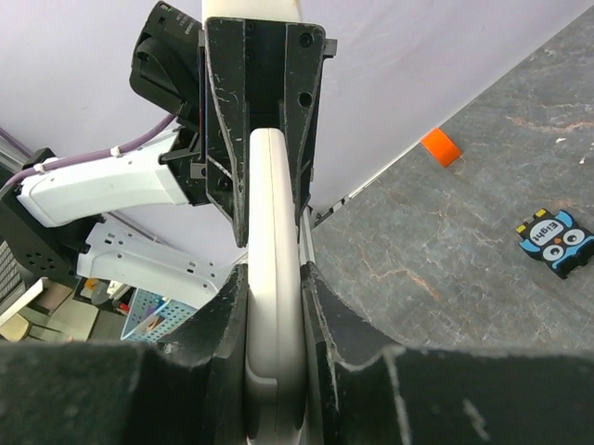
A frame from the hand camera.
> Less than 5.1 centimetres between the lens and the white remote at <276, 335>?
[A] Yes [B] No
[B]
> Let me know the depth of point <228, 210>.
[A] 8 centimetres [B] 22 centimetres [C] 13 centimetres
[B]
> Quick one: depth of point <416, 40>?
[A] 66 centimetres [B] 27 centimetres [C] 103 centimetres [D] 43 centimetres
[A]
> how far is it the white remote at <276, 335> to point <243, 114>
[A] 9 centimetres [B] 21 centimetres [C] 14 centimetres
[C]
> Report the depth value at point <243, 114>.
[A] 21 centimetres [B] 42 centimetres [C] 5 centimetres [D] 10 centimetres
[A]
